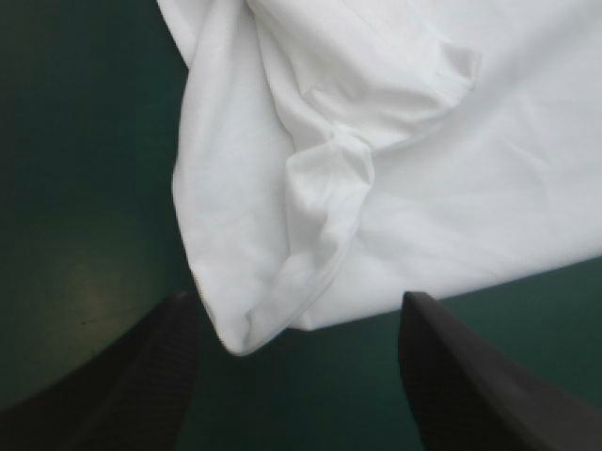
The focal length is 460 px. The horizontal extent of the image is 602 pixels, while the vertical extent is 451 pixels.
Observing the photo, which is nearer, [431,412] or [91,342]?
[431,412]

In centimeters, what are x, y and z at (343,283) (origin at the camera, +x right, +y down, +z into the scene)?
(2.0, 3.5, 20.1)

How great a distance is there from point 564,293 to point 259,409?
0.14 metres

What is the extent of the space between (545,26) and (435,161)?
0.08 meters

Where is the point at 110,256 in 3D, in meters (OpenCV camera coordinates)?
(-0.082, 0.023, 0.204)

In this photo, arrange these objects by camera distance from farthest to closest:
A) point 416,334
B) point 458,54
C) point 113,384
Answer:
point 458,54 > point 416,334 > point 113,384

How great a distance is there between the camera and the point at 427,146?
0.686ft

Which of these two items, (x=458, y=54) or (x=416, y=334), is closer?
(x=416, y=334)

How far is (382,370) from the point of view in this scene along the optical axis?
20.3cm

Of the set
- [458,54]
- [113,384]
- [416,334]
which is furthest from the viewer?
[458,54]

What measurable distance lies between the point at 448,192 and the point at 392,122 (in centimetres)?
4.7

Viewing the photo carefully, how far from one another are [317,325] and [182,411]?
0.316ft

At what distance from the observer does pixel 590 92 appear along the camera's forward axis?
212 millimetres

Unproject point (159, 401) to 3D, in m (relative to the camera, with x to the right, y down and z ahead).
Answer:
(-0.027, 0.039, 0.091)

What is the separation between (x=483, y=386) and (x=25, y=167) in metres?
0.20

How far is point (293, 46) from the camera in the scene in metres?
0.20

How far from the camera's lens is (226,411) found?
0.20 m

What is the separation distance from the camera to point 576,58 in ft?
0.70

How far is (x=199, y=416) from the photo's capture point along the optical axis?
20.1cm

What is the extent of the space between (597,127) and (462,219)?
0.245ft

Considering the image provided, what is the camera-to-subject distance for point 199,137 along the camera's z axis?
0.20 metres

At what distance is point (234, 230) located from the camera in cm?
20.0

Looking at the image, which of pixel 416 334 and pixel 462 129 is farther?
pixel 462 129
